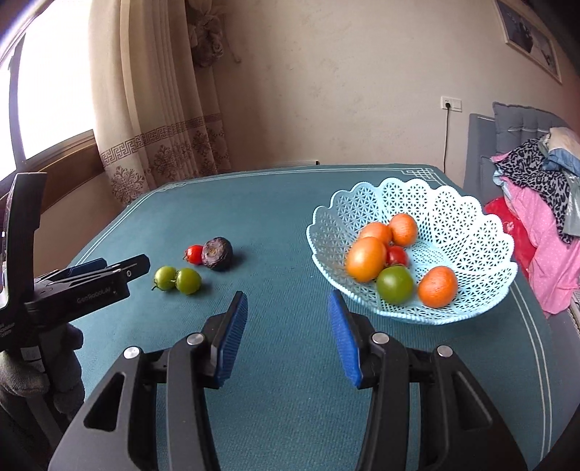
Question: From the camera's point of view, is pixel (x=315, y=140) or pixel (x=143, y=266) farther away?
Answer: pixel (x=315, y=140)

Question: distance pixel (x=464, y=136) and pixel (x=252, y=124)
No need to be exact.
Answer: around 151cm

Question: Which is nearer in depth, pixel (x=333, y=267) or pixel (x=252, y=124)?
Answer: pixel (x=333, y=267)

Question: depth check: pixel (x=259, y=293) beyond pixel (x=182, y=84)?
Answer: nope

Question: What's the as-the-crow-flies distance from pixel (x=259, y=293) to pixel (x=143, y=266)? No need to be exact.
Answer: around 12cm

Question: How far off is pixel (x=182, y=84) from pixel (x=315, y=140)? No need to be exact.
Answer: around 88cm

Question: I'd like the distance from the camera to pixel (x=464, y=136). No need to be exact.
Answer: around 109cm

